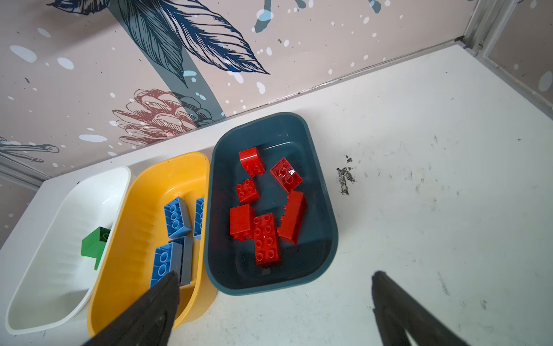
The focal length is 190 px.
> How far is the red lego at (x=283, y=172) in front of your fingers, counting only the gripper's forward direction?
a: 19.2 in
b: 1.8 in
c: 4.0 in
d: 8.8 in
d
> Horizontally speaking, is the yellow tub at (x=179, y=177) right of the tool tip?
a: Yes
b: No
b
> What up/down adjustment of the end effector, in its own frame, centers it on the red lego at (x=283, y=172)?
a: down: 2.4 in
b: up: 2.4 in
a
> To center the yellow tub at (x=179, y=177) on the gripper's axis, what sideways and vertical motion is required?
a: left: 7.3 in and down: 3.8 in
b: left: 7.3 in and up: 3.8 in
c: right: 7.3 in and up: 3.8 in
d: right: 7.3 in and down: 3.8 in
a
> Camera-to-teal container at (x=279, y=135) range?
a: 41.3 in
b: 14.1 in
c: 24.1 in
b
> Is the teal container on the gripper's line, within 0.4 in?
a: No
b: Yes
a
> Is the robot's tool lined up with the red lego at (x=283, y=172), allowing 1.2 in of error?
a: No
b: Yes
a
